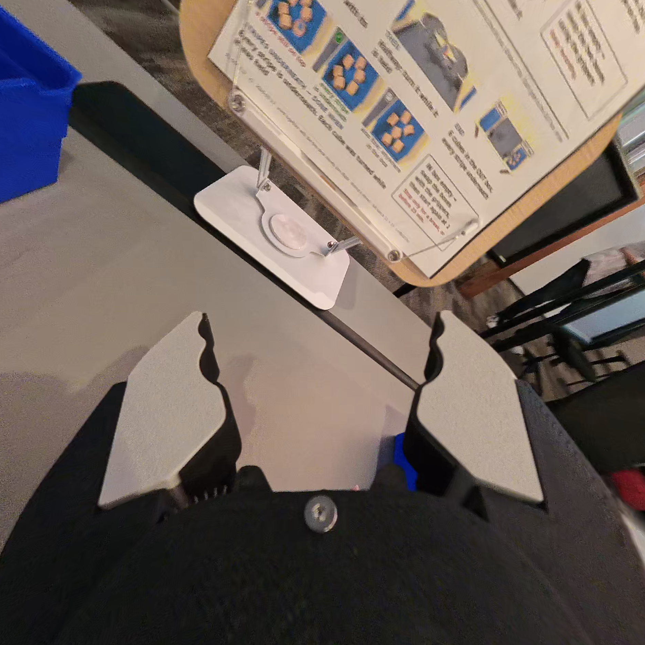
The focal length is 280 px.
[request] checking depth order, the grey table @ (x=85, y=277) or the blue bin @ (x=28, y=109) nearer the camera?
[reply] The blue bin
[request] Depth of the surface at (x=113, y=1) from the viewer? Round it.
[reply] 163 centimeters
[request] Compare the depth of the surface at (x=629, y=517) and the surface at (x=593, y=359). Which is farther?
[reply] The surface at (x=593, y=359)
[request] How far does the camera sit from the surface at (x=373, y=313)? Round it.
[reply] 47 centimeters
